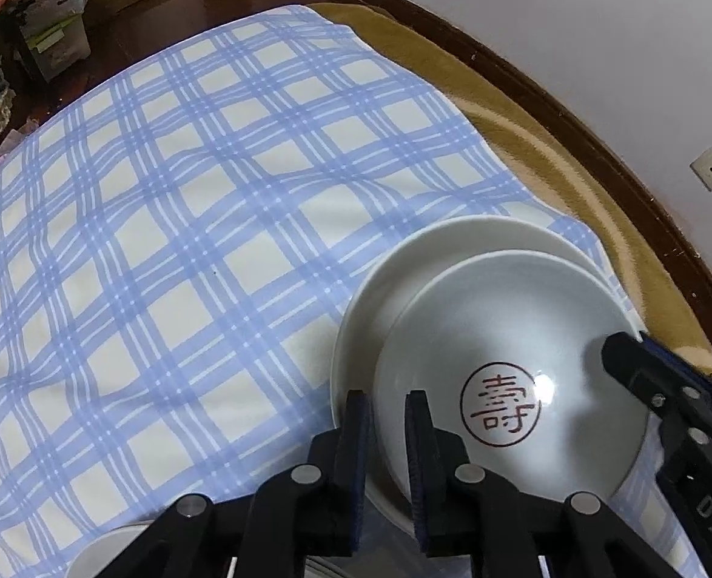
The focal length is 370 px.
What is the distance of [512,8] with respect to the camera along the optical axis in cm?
72.5

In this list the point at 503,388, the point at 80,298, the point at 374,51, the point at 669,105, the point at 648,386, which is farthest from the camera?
the point at 669,105

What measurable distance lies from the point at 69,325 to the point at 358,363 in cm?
18.0

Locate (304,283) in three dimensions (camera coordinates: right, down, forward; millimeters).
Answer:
(-26, -3, 193)

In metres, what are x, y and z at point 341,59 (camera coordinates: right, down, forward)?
(-0.015, -0.189, 0.267)

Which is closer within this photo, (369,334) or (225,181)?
(369,334)

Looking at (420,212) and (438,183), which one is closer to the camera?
(420,212)

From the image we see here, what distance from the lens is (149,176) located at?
207 millimetres

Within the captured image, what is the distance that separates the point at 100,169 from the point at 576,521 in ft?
1.00

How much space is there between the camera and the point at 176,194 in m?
0.20

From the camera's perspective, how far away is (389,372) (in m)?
0.13

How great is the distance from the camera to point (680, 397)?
0.277 feet

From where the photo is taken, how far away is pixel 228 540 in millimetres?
63

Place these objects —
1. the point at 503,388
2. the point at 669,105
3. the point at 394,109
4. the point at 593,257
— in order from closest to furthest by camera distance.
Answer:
the point at 503,388 → the point at 593,257 → the point at 394,109 → the point at 669,105

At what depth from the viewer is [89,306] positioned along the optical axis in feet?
0.59

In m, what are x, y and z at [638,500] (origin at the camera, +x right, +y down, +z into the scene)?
(0.174, 0.131, 0.156)

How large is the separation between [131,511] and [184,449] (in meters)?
0.05

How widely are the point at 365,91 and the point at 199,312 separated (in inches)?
7.65

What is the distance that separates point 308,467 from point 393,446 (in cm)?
5.1

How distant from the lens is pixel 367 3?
1086 mm

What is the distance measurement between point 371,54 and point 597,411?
318 millimetres

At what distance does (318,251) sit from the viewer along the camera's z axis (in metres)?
0.20
